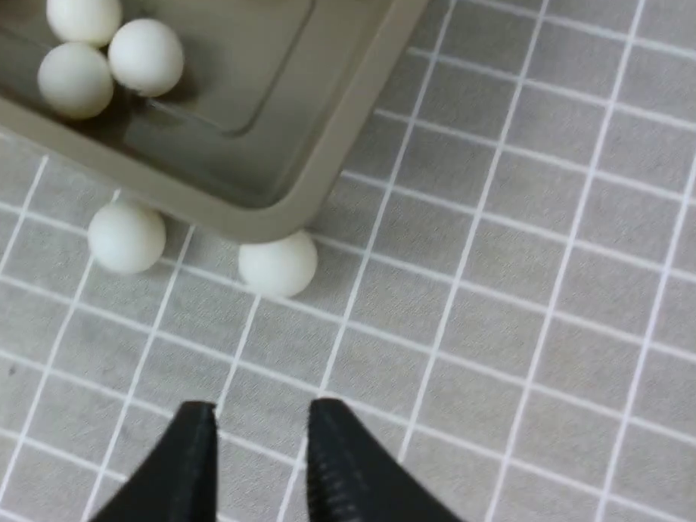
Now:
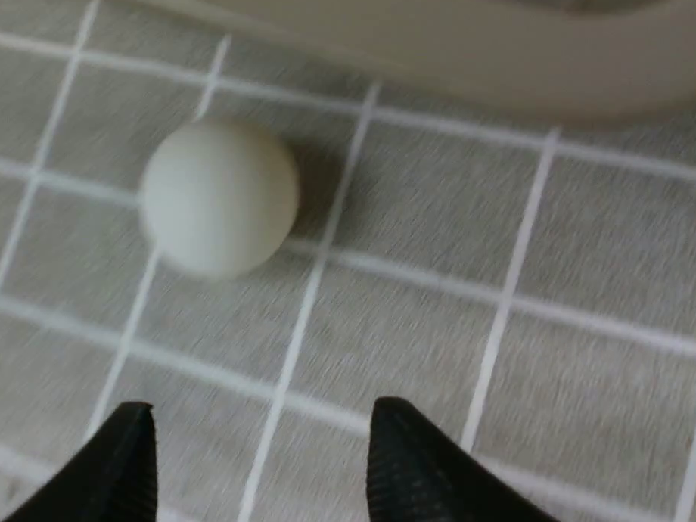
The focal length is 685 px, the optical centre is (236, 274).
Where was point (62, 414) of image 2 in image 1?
[38, 338]
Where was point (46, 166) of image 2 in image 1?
[30, 208]
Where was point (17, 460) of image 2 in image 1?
[14, 356]
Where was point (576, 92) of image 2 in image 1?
[248, 228]
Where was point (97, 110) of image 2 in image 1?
[64, 177]
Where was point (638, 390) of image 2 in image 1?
[308, 335]
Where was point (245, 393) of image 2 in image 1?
[135, 330]
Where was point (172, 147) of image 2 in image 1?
[109, 211]
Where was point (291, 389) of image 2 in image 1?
[159, 328]
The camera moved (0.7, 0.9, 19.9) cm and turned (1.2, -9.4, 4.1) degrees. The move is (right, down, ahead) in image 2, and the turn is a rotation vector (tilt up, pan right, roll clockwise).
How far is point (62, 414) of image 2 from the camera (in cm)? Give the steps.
In image 1: (38, 338)
Lens distortion: small
Without the rotation = (38, 338) rotated by (-1.2, 9.4, -4.1) degrees = (160, 360)
Shift in x = 160 - 62 = 98 px
Pixels from centre = 160 - 236 = -76 px
Depth = (focal length * move right - pixels from centre * move ahead) / shift = (685 * 0.7 - (-76) * 19.9) / 98 = (479.5 - (-1512.4)) / 98 = 1991.9 / 98 = 20.3 cm
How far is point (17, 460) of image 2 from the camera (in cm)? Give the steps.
In image 1: (14, 356)
Lens distortion: small
Without the rotation = (14, 356) rotated by (-1.2, 9.4, -4.1) degrees = (139, 378)
Shift in x = 139 - 17 = 122 px
Pixels from centre = 139 - 236 = -97 px
Depth = (focal length * move right - pixels from centre * move ahead) / shift = (685 * 0.7 - (-97) * 19.9) / 122 = (479.5 - (-1930.3)) / 122 = 2409.8 / 122 = 19.8 cm
